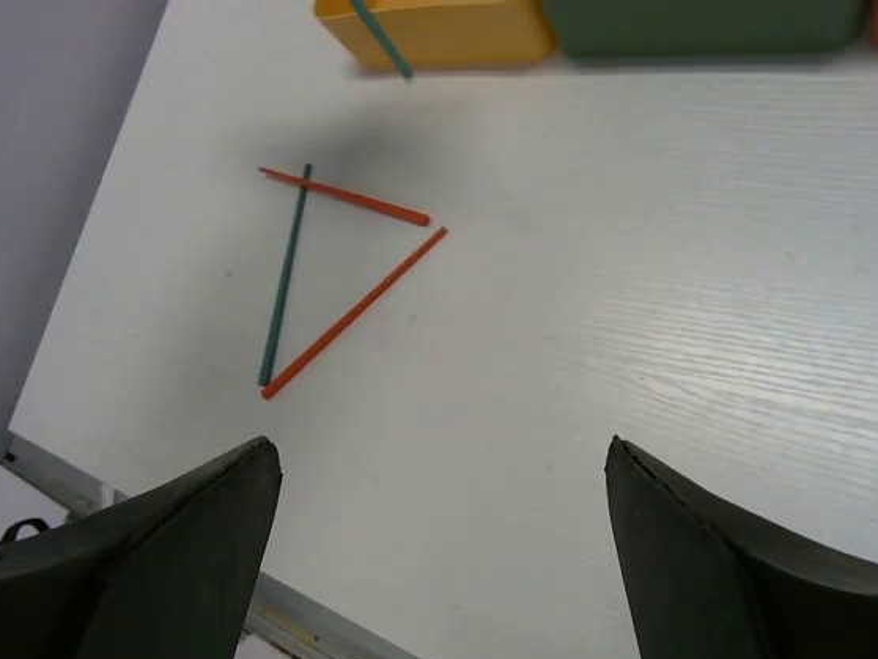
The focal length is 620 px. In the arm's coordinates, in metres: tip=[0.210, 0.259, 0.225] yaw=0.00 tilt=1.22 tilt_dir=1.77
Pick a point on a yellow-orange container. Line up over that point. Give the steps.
Yellow-orange container: at (438, 32)
Going straight down, the gripper lands at: (642, 517)
Error right in the picture ≈ -0.107 m
Error up in the picture ≈ 0.334 m
Picture right, in the arm's axes = (cos(yaw), sin(yaw)) = (cos(0.00), sin(0.00)) = (1.000, 0.000)
Picture up, in the arm's axes = (-sin(yaw), cos(yaw)) = (0.000, 1.000)
Move = error right × picture right + error up × picture up = -0.107 × (1.000, 0.000) + 0.334 × (0.000, 1.000) = (-0.107, 0.334) m
Goal = tip + move = (0.210, 0.259) + (-0.107, 0.334) = (0.103, 0.593) m
Distance to move = √((-0.107)² + 0.334²) = 0.351 m
Lined up before the move (within 0.02 m)? 0.351 ≥ 0.02, so no
